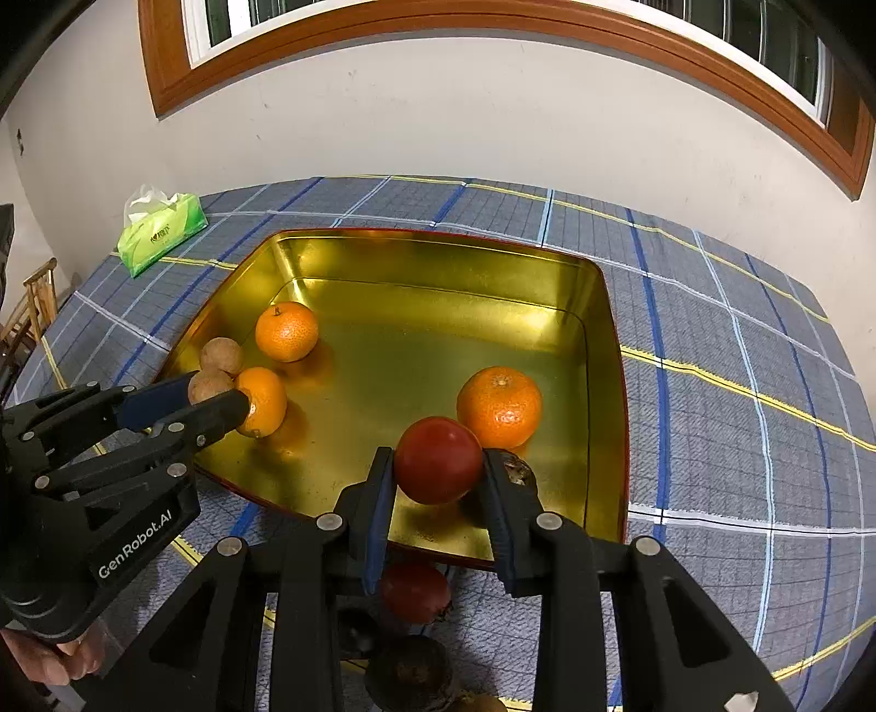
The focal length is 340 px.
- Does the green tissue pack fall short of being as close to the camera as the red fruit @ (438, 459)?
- yes
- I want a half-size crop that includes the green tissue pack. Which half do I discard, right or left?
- right
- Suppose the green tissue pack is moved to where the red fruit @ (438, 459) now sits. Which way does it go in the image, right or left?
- right
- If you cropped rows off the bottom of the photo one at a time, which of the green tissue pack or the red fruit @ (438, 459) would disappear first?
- the red fruit
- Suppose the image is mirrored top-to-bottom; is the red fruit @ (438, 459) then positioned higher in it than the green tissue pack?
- yes
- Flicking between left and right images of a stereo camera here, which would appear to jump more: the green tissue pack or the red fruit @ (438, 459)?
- the red fruit
